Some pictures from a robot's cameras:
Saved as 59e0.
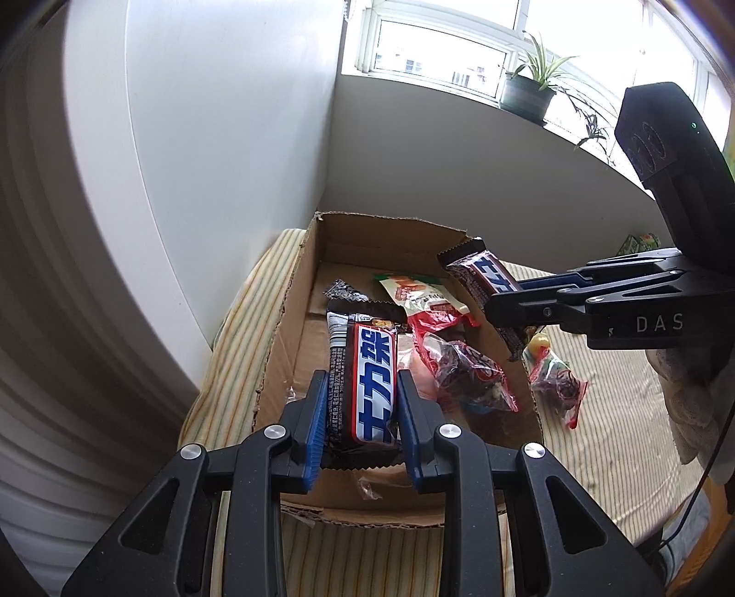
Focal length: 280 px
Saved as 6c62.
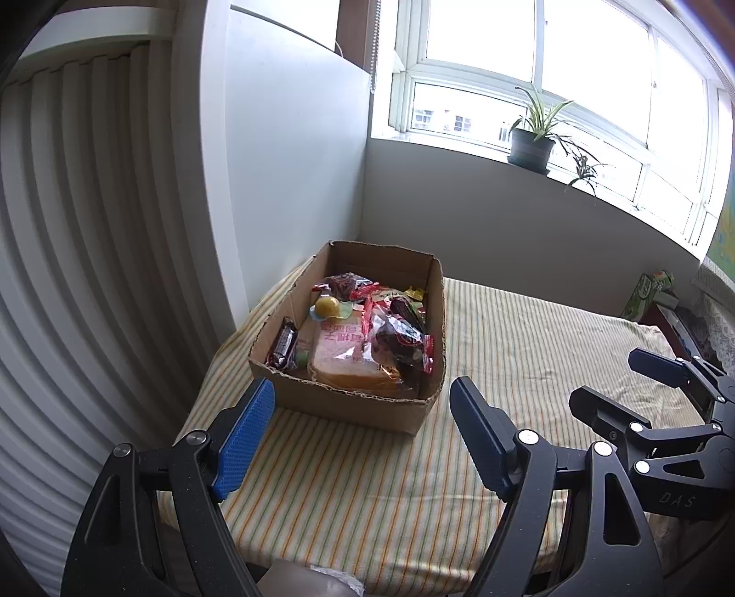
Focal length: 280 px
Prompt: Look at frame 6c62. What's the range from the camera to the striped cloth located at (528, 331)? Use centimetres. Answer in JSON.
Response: {"estimate_cm": 37.3}

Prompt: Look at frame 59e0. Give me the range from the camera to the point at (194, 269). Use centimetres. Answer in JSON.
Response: {"estimate_cm": 16.8}

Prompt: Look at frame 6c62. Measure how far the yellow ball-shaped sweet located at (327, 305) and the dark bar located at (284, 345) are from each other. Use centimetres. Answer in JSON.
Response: {"estimate_cm": 6.2}

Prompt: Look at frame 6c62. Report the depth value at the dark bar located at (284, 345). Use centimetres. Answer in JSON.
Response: {"estimate_cm": 27.2}

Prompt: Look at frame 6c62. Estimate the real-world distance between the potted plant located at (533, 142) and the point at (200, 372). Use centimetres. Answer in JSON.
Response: {"estimate_cm": 98.9}

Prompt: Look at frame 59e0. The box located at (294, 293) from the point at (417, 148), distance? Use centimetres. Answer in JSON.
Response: {"estimate_cm": 59.7}

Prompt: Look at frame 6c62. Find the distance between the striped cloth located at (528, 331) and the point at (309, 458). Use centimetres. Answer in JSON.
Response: {"estimate_cm": 34.7}

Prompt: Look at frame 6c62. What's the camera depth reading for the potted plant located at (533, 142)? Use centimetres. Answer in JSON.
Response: {"estimate_cm": 60.4}

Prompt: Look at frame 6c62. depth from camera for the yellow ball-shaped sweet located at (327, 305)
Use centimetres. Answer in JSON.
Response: {"estimate_cm": 29.6}

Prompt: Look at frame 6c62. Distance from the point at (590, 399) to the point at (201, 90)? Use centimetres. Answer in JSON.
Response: {"estimate_cm": 33.8}

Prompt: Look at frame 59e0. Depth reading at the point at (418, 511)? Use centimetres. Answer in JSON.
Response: {"estimate_cm": 14.6}

